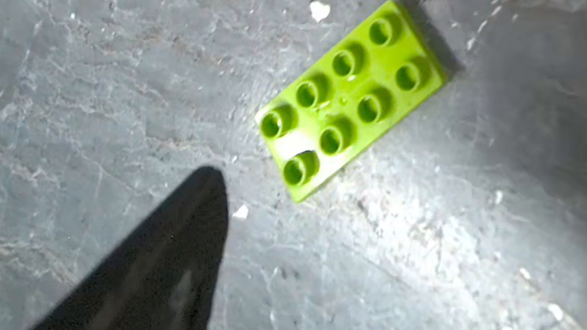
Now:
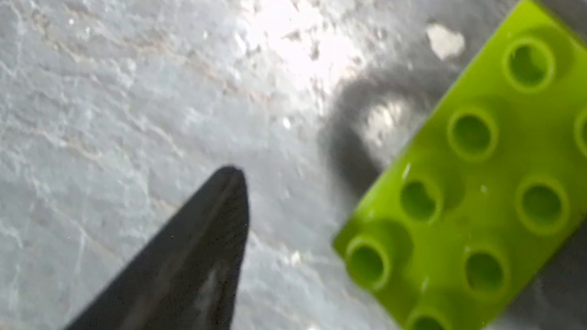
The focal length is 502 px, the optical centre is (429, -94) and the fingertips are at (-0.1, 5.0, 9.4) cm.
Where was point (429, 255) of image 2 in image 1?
[302, 124]
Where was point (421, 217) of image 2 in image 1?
[305, 105]
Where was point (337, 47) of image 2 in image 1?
[261, 22]
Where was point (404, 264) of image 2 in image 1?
[290, 130]
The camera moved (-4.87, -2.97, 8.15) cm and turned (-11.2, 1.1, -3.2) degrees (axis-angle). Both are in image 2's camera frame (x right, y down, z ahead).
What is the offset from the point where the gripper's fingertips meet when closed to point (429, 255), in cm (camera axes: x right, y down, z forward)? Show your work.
Same point in image 1: (302, 124)
Lens distortion: small
With the camera's turn undone = (302, 124) rotated by (11.2, -1.1, 3.2) degrees = (291, 9)
Shift in y = 9 - 255 = -246 px
Pixels from centre = 9 - (-94) = 103 px
Depth = (focal length * move down - pixels from centre * move ahead) / shift = (502 * (-2.97) - 103 * 8.15) / (-246) = (-1490.94 - 839.45) / (-246) = -2330.39 / (-246) = 9.5 cm
Right of the camera ~ 0.0 cm
Down from the camera ~ 6.2 cm
From the fingertips = (right, down, depth) - fingertips = (0.0, 6.2, 9.5) - (-0.1, 5.0, 9.4) = (0.1, 1.2, 0.1) cm
Between the fingers? maybe
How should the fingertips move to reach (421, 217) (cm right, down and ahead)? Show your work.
Same point in image 1: (305, 105)
Lens distortion: small
With the camera's turn undone = (305, 105) rotated by (11.2, -1.1, 3.2) degrees = (294, -8)
Shift in y = -8 - 217 = -225 px
Pixels from centre = -8 - (-94) = 86 px
Depth = (focal length * move down - pixels from centre * move ahead) / shift = (502 * (-2.97) - 86 * 8.15) / (-225) = (-1490.94 - 700.9) / (-225) = -2191.84 / (-225) = 9.7 cm
Right of the camera ~ -0.1 cm
Down from the camera ~ 5.7 cm
From the fingertips = (right, down, depth) - fingertips = (-0.1, 5.7, 9.7) - (-0.1, 5.0, 9.4) = (0.0, 0.7, 0.3) cm
Between the fingers? yes
